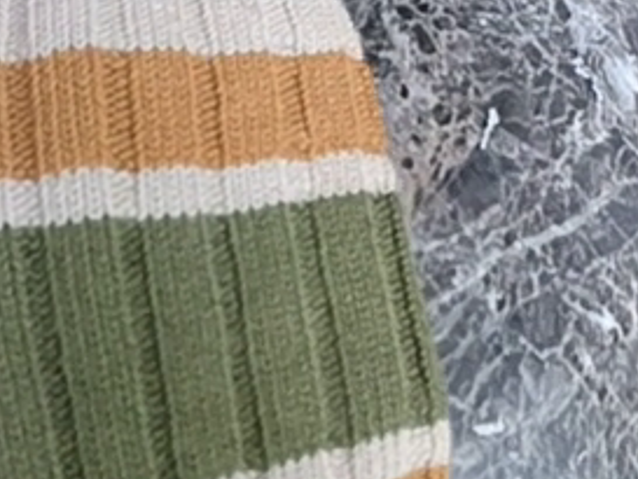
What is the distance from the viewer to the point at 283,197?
109 millimetres

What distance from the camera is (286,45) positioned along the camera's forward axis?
116 mm

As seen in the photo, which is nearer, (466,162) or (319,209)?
(319,209)

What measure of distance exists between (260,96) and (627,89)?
0.083m

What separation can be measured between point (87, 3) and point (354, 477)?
0.241 feet

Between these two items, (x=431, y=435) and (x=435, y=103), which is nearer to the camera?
(x=431, y=435)

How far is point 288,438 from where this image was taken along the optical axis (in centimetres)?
9.9

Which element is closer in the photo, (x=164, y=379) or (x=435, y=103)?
(x=164, y=379)

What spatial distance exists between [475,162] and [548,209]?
0.63 inches

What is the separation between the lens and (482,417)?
0.395 ft

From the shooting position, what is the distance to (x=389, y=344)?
110mm

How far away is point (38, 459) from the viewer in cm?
8.7

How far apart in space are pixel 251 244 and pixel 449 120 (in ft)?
0.152

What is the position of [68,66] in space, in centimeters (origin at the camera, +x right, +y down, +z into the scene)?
(-3.2, -2.3, 10.1)

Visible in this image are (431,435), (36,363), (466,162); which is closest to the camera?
(36,363)

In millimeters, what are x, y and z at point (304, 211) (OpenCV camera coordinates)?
(-2, -4, 110)

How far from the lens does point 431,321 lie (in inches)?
4.53

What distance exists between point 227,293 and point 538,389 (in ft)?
0.184

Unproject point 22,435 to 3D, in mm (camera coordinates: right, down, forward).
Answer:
(-34, 23, 87)

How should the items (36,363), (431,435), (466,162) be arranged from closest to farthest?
(36,363) < (431,435) < (466,162)

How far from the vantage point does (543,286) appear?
132mm

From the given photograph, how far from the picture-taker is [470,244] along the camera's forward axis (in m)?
0.128
